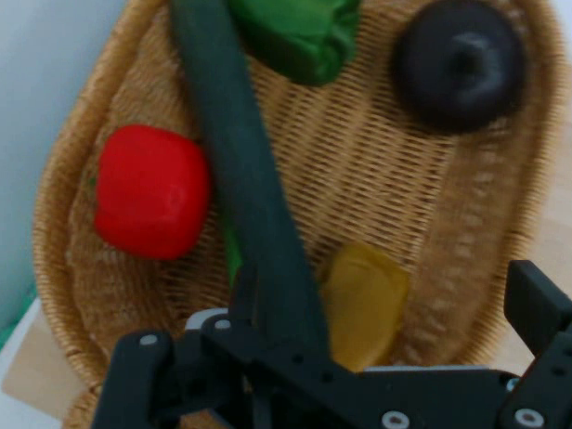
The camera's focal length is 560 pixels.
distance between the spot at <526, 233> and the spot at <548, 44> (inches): 5
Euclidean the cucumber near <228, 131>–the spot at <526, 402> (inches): 9
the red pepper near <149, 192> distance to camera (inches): 12
